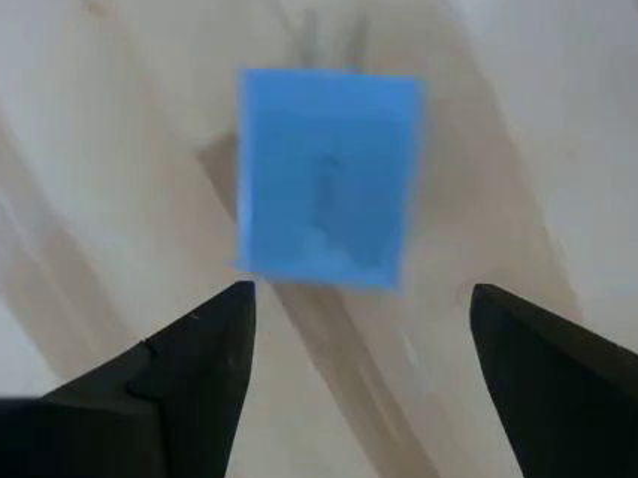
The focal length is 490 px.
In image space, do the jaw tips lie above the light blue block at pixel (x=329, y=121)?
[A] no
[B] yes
A
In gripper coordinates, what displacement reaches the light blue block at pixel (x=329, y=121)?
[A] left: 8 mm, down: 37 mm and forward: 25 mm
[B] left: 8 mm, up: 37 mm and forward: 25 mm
B
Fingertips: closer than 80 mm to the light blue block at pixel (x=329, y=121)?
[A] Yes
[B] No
A
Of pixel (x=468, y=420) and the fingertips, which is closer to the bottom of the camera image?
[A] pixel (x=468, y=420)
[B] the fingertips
A
